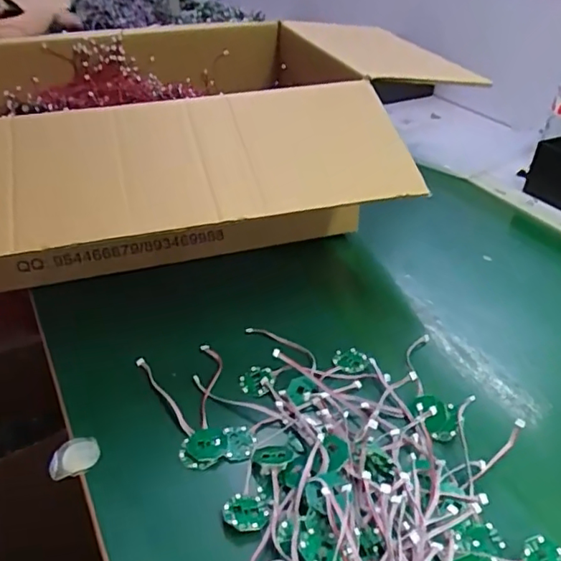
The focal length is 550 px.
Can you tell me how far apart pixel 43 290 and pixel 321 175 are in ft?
1.29

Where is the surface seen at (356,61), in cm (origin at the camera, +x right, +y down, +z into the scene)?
(15.4, -44.1, 110.6)

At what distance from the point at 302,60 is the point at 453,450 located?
70.6 cm

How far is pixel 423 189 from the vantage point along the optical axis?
0.55m

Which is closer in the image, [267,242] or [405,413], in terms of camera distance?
[405,413]

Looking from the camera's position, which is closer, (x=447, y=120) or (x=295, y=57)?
(x=295, y=57)

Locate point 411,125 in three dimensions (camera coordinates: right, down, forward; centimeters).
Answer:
(28.4, -33.6, 119.6)

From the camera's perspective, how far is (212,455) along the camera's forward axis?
0.47 metres

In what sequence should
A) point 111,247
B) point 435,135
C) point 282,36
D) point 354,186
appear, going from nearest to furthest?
point 354,186 < point 111,247 < point 282,36 < point 435,135

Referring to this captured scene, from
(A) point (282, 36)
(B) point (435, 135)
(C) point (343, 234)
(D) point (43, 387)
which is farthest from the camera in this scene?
(B) point (435, 135)

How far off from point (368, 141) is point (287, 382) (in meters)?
0.25

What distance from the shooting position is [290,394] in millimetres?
524

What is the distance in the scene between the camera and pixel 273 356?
536 mm

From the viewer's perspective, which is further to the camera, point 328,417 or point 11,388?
point 11,388

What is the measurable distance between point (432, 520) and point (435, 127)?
3.185 ft

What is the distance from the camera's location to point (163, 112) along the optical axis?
0.61 metres

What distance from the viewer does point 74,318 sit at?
28.66 inches

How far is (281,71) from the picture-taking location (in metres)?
0.91

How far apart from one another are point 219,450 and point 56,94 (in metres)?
0.70

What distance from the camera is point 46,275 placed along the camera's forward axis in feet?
2.21

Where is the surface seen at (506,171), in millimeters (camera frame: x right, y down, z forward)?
(398, -193, 973)

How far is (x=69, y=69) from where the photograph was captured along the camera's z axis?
2.826 ft

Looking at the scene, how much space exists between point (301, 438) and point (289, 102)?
14.07 inches
